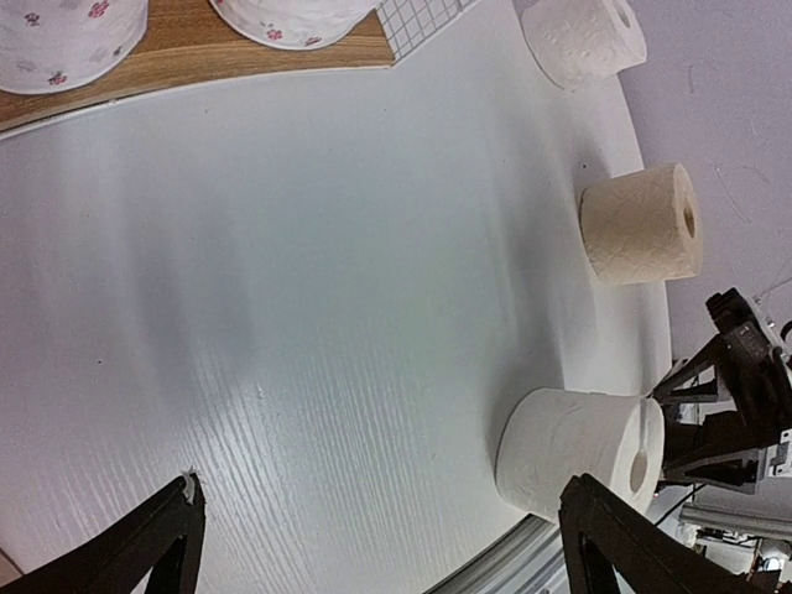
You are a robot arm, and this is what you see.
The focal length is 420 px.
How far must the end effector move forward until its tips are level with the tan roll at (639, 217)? About 27.9 centimeters along the axis.
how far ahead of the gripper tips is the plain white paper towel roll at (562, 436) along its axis About 13.9 centimeters along the axis.
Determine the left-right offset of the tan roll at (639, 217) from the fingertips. Roughly 24.0 centimeters right.
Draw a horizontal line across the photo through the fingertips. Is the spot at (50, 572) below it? Yes.
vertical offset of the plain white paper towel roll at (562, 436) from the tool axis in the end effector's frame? The gripper should go 12.2 centimeters down.
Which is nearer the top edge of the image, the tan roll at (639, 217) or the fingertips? The tan roll at (639, 217) is nearer the top of the image than the fingertips.
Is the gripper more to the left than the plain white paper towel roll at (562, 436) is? yes
